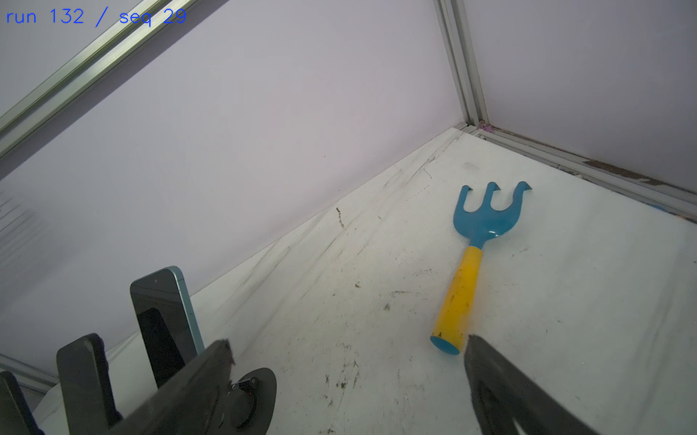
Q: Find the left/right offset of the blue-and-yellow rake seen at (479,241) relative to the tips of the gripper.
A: Relative to the jaws, the side-to-side position of the blue-and-yellow rake seen at (479,241) is 14.4 cm to the right.
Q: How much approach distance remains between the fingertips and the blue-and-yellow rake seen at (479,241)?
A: The forward distance from the fingertips along the approach axis to the blue-and-yellow rake seen at (479,241) is 16.0 cm.
